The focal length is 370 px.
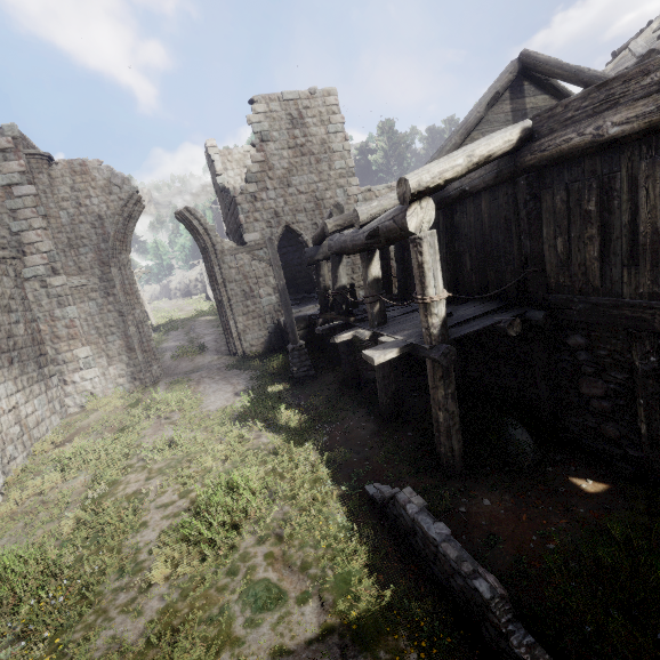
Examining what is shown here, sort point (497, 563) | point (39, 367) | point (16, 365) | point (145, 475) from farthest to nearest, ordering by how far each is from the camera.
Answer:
point (39, 367) > point (16, 365) > point (145, 475) > point (497, 563)

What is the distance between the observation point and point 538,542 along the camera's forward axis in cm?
499

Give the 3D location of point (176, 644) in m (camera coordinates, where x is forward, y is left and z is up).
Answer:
(4.29, 1.80, -3.66)

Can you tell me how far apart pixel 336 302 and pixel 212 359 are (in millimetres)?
8513

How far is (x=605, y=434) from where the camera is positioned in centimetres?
593

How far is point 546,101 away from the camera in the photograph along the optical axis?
11.6 m

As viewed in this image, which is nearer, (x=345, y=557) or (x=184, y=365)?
(x=345, y=557)

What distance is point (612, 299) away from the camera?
5343mm

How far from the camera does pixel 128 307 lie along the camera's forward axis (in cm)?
1448

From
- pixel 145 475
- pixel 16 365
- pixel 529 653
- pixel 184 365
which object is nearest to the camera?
pixel 529 653

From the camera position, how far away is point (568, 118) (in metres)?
5.33

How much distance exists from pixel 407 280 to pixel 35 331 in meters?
13.2

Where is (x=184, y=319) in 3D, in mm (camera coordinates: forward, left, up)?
(30122, 12237, 939)

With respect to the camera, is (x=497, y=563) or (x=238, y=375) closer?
(x=497, y=563)

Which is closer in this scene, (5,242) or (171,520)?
(171,520)

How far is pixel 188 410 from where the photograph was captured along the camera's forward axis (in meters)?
11.3

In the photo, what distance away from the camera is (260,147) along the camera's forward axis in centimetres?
1598

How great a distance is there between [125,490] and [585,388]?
909cm

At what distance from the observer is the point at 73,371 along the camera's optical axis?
45.0ft

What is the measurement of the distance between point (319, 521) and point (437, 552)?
2205 millimetres

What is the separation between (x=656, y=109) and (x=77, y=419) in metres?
16.4

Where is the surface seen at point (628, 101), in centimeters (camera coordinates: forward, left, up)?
(463, -371, 286)

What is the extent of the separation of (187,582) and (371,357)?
4.35m
